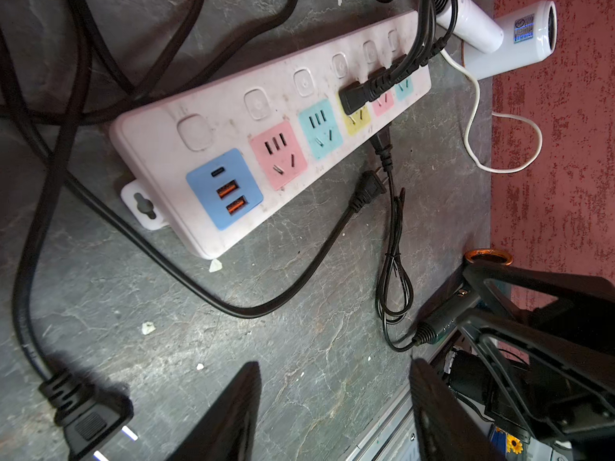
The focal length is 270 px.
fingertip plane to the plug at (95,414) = 14 mm
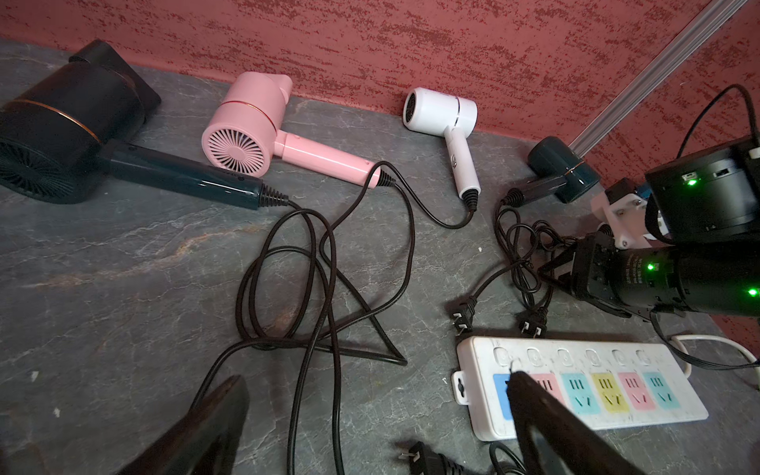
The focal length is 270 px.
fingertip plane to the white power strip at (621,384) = 125 mm
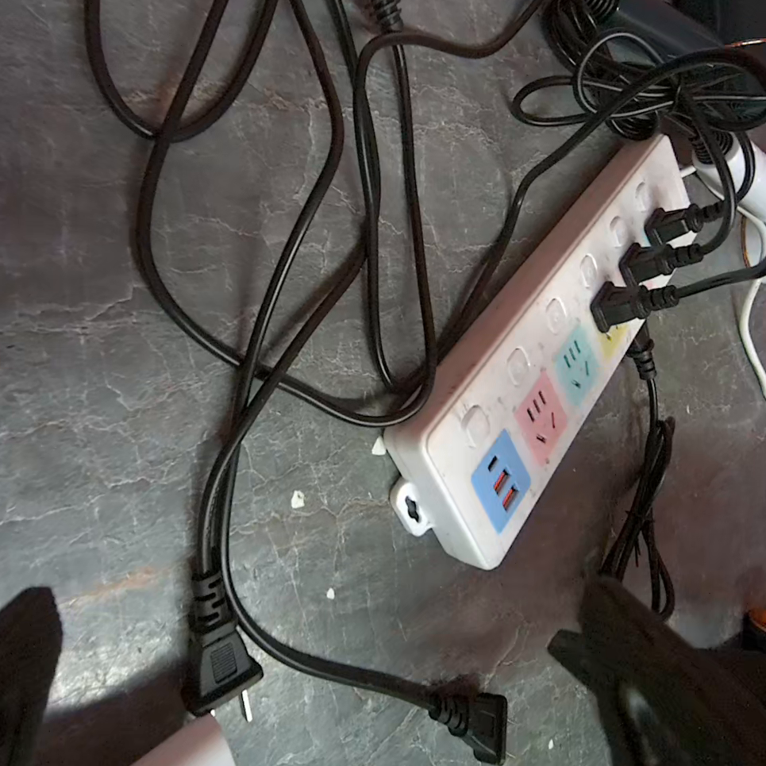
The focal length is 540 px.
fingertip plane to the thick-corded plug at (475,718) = 86 mm
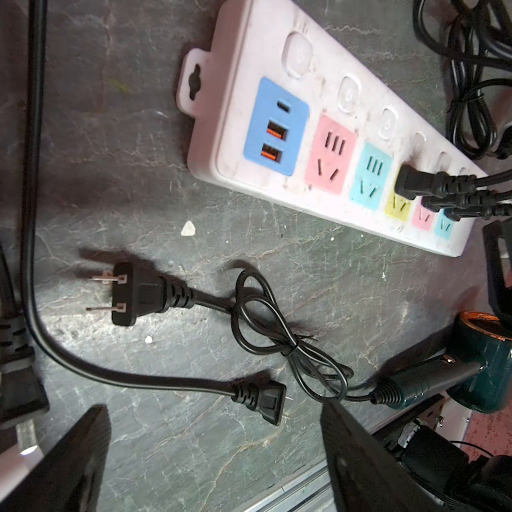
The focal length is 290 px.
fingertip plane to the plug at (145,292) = 54 mm
